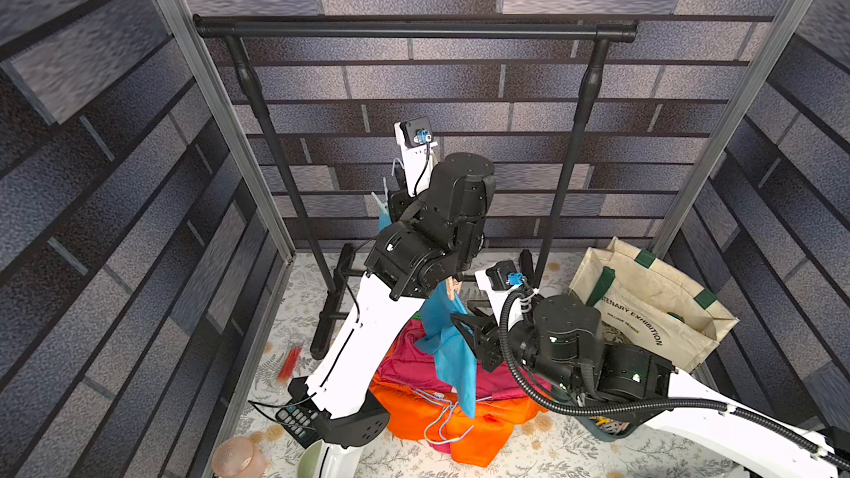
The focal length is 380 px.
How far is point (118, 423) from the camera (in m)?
0.636
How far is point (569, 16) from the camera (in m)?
0.781
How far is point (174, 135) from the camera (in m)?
0.768
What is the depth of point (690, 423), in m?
0.411
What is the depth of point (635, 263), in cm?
95.8
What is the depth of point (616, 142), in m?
1.002
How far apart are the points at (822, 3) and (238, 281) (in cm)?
137.1
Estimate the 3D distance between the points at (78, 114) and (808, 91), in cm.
124.2
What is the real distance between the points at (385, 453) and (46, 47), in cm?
85.7
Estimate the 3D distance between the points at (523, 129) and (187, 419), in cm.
101.4
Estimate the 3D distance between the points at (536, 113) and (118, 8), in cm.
81.7
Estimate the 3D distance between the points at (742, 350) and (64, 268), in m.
1.290
